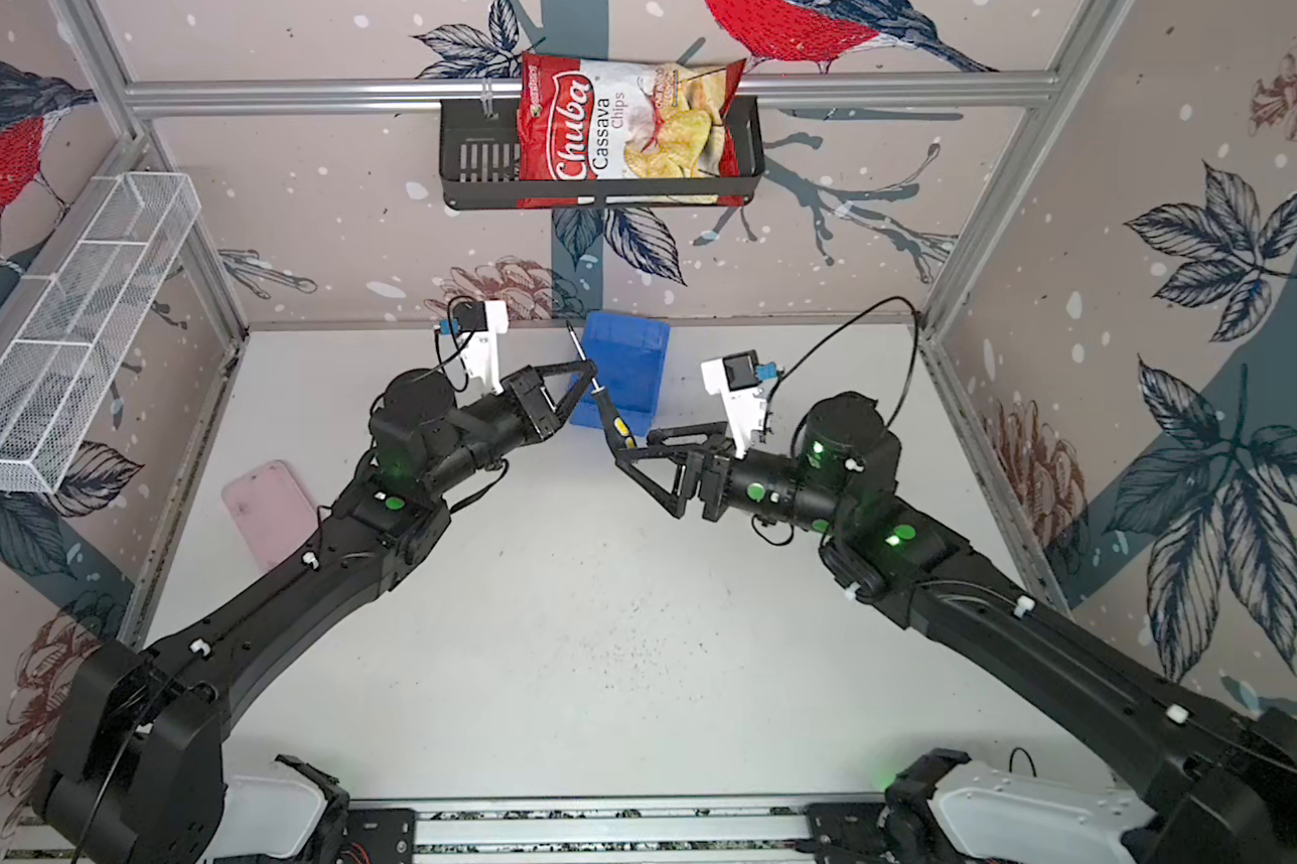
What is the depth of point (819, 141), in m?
1.034
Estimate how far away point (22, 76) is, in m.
0.796
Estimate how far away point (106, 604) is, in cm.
92.6
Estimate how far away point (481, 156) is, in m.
0.960
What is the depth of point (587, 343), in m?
1.162
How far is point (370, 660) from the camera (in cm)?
87.9
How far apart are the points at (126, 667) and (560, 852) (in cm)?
52.3
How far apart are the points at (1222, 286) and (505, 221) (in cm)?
85.8
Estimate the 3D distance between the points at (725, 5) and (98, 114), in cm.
79.5
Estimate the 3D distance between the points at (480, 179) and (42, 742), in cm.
82.4
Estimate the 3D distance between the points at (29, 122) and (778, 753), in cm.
108.3
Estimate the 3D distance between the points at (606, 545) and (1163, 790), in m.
0.611
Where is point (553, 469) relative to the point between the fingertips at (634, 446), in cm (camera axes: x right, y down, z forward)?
-8.0, 1.8, -3.7
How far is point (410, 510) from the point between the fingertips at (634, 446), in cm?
23.0
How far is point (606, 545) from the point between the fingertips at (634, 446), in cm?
29.6
